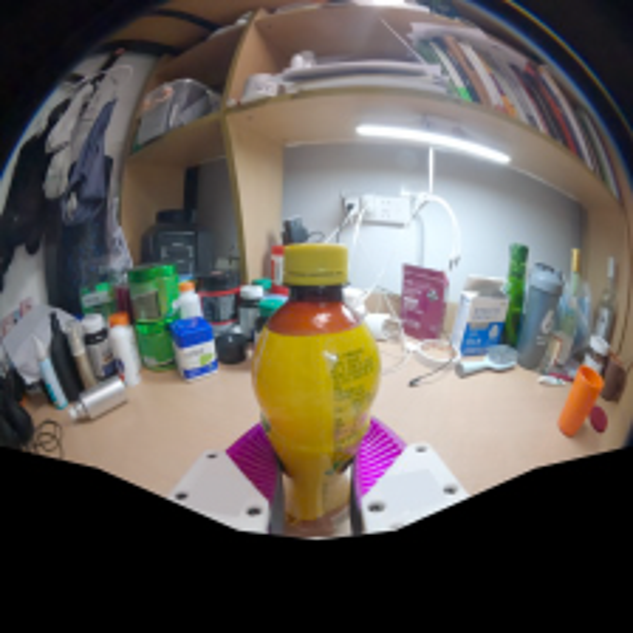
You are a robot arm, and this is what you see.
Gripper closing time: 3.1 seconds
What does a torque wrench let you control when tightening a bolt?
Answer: It lets you control how much twisting force is applied to the bolt.
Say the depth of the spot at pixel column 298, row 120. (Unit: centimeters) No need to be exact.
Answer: 37
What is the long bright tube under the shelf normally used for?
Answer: It is used to light up the area below it.
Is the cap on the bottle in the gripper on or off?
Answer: It is on.
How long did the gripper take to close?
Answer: The gripper took 3.1 seconds to close.
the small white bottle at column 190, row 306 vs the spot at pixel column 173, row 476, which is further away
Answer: small white bottle at column 190, row 306
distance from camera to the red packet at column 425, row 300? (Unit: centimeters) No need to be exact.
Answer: 49
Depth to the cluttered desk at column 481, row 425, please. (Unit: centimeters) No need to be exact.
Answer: 26
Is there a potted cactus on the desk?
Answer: No, there isn't.
